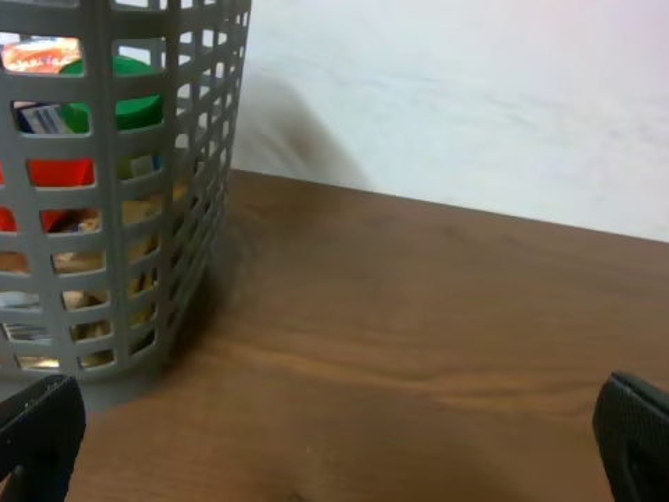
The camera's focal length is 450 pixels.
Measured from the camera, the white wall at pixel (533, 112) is 21.8 inches away.
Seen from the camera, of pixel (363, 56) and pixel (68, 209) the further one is pixel (363, 56).
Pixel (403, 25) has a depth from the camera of 20.6 inches.
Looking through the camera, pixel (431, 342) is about 14.9 inches away.
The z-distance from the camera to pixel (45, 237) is 7.6 inches.
